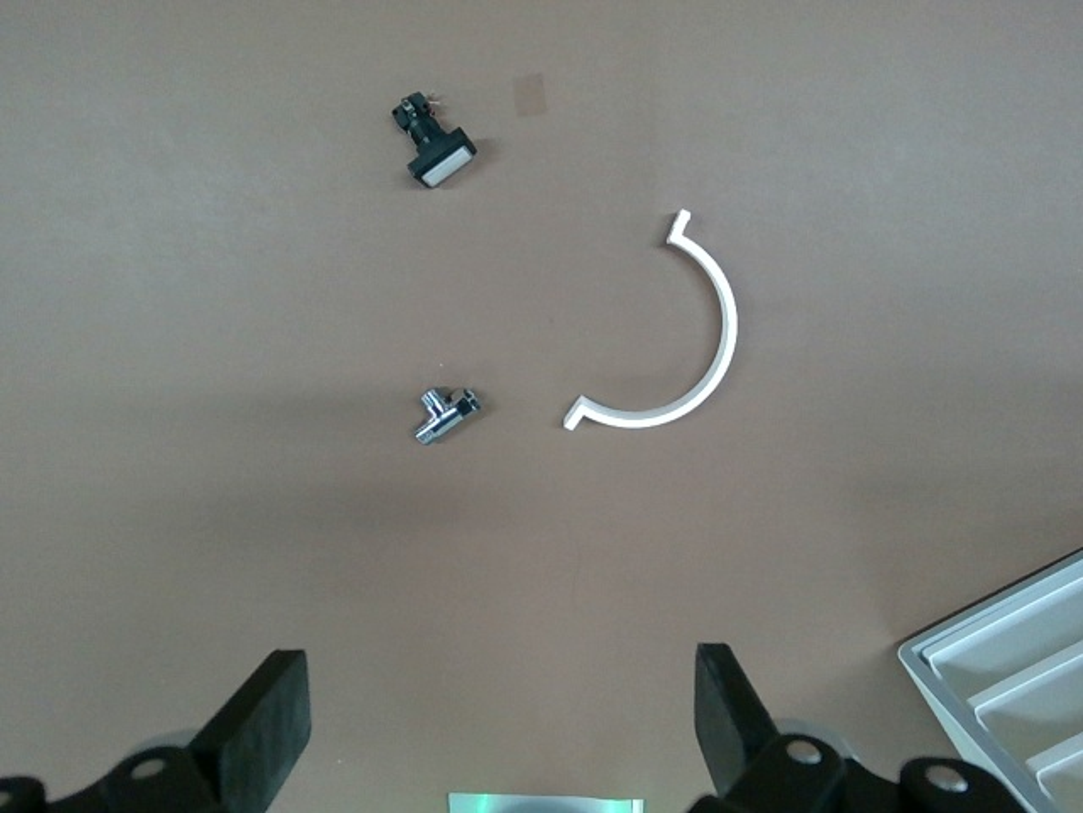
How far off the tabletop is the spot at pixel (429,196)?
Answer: 0.0 cm.
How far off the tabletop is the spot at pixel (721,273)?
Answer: 1.5 cm.
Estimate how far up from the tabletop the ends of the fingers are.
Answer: 39.7 cm.
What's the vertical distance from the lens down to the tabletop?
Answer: 54.3 cm.
